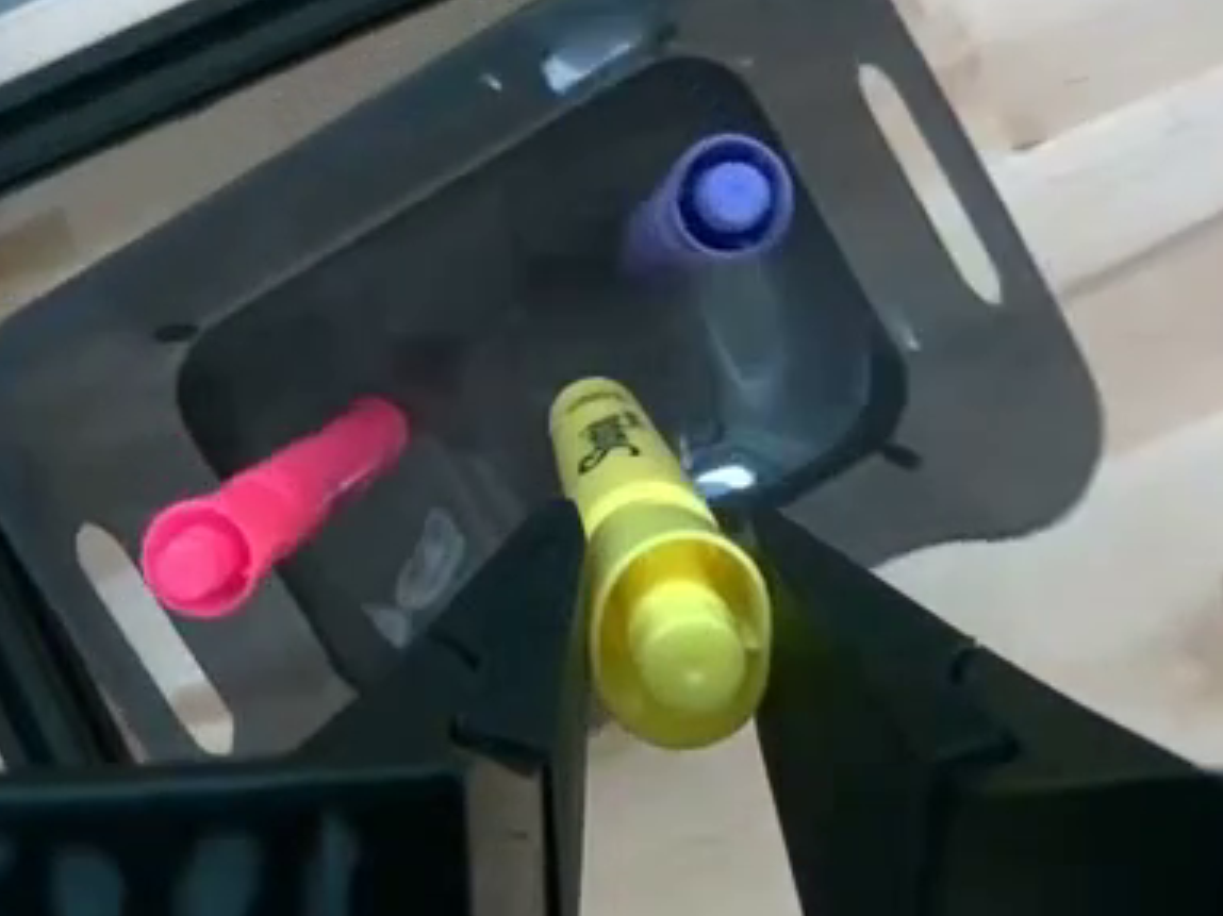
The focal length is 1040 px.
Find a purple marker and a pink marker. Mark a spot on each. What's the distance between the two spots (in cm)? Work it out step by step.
Purple marker: at (716, 209), depth ≈ 15.4 cm
Pink marker: at (218, 537), depth ≈ 16.0 cm
Difference across the image ≈ 9.1 cm
Depth difference = 16.0 - 15.4 = 0.6 cm
Distance = √(difference across the image² + depth difference²) = √(9.1² + 0.6²) = 9.1 cm
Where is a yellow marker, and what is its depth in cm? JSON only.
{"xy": [675, 585], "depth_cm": 9.1}
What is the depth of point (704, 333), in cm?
27.9
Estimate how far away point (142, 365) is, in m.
0.266
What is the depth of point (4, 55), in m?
0.268
